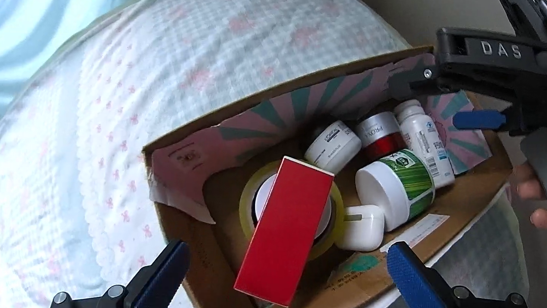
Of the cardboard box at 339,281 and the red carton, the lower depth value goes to the red carton.
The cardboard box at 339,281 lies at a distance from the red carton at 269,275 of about 0.065m.
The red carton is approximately 0.040m in width.
